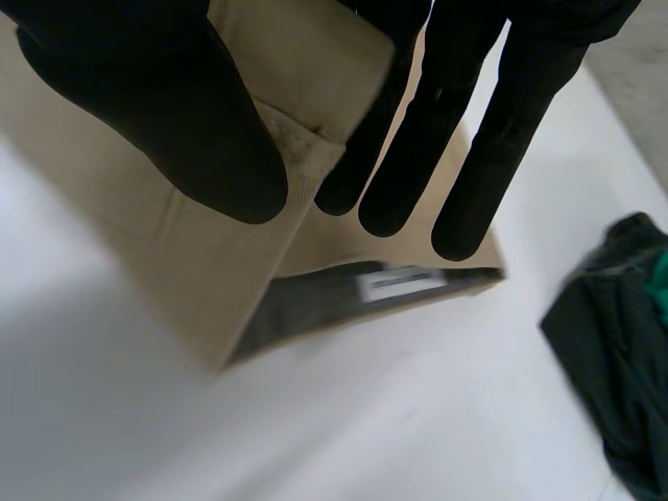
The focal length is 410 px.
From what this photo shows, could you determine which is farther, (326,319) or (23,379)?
(326,319)

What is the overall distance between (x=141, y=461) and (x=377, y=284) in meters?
0.15

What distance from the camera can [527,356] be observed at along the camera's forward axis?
0.30 metres

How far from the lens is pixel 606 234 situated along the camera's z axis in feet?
1.42

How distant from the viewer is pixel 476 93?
1.320 feet

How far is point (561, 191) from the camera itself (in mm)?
421

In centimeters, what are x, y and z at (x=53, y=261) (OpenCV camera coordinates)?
(-11.9, 0.6, 17.5)

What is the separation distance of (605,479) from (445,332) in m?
0.17

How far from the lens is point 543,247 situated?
0.37 metres

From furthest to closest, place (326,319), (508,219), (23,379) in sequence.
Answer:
1. (508,219)
2. (326,319)
3. (23,379)

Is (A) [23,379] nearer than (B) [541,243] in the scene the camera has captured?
Yes

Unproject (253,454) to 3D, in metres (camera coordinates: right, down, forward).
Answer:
(-0.036, 0.096, 0.189)

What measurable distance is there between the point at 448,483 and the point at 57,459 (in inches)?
7.72

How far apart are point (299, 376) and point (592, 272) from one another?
25.7 centimetres

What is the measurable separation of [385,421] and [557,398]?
0.16 metres

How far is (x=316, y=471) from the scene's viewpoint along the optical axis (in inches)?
7.88

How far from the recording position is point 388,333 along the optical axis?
24.9 centimetres

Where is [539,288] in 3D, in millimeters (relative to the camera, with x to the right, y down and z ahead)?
(174, 35, 342)

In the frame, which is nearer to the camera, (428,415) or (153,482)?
(153,482)

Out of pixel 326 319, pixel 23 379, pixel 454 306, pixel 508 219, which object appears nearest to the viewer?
pixel 23 379

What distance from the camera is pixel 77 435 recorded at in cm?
15.9

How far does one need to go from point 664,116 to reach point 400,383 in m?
0.60

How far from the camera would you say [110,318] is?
178 mm
